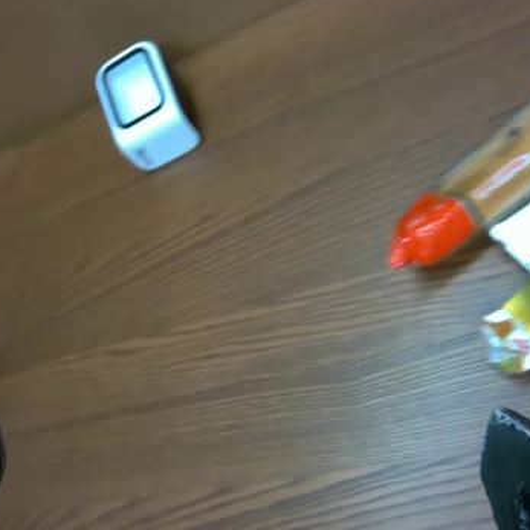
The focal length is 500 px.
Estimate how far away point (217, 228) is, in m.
0.56
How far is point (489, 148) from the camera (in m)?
0.41
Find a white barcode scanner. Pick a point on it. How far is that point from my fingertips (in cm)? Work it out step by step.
Where the fingertips would meet: pixel (238, 435), depth ≈ 9.5 cm
White barcode scanner: pixel (155, 132), depth ≈ 57.9 cm
Forward = object depth - fingertip depth = 57.9 - 9.5 = 48.4 cm
Right of the fingertips ≈ -9.9 cm
Down from the fingertips ≈ -17.6 cm
Straight-line distance = √(forward² + right² + down²) = √(48.4² + (-9.9)² + (-17.6)²) = 52.4 cm
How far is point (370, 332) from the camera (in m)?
0.44
